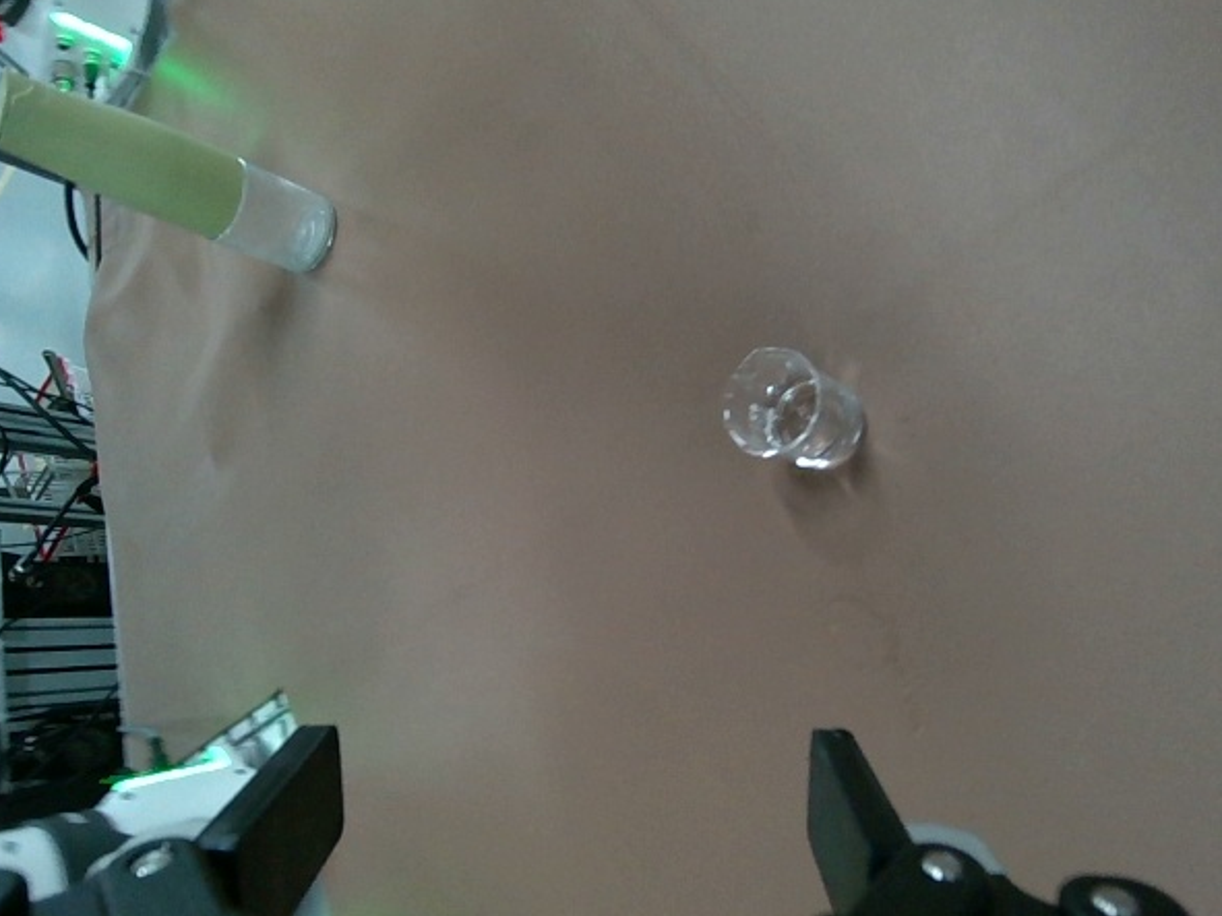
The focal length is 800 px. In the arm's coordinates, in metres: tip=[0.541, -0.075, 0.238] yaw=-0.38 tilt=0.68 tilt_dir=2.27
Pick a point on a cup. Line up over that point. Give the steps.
Cup: at (795, 410)
Where the gripper would land: (920, 665)
Error right in the image: about -0.055 m
Error up in the image: about 0.126 m
Image right, in the arm's axes = (cos(yaw), sin(yaw)) = (cos(-0.38), sin(-0.38)) = (0.929, -0.371)
Image up, in the arm's axes = (-sin(yaw), cos(yaw)) = (0.371, 0.929)
Move = error right * image right + error up * image up = -0.055 * (0.929, -0.371) + 0.126 * (0.371, 0.929) = (-0.004, 0.137) m
New position = tip + move = (0.541, -0.075) + (-0.004, 0.137) = (0.537, 0.062) m
Distance to move = sqrt((-0.004)^2 + 0.137^2) = 0.137 m
Lined up already (within 0.02 m)? 0.137 >= 0.02, so no
